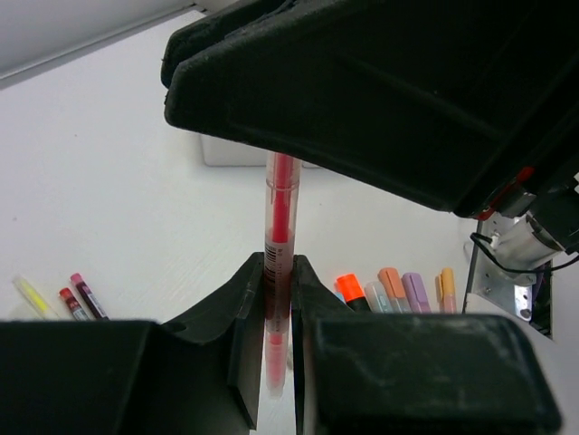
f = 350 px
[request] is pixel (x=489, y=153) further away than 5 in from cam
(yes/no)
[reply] No
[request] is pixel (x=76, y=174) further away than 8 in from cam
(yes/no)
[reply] Yes
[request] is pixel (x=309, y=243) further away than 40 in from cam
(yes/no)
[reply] No
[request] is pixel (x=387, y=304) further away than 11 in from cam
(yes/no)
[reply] Yes
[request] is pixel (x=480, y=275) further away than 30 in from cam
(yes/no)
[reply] No
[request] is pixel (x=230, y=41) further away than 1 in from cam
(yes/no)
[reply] Yes
